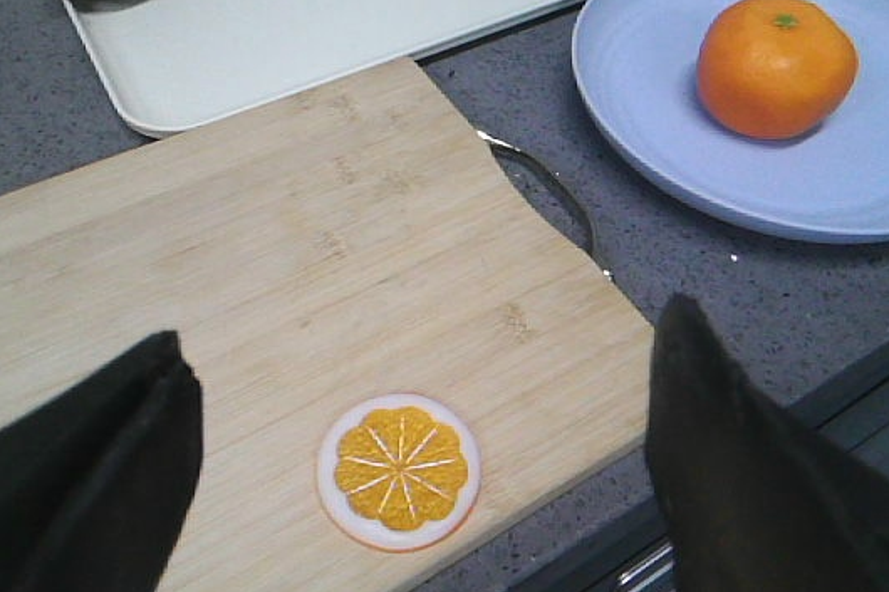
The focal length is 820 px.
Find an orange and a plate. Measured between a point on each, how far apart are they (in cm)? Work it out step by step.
Orange: at (779, 62), depth ≈ 39.1 cm
Plate: at (886, 171), depth ≈ 41.5 cm
Offset in the image plane ≈ 8.1 cm
Depth offset = 41.5 - 39.1 = 2.4 cm
Straight-line distance = sqrt(offset in the image plane^2 + depth offset^2) = sqrt(8.1^2 + 2.4^2) = 8.4 cm
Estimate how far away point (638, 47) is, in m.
0.47
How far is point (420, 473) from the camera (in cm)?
29.6
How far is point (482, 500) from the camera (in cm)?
29.3
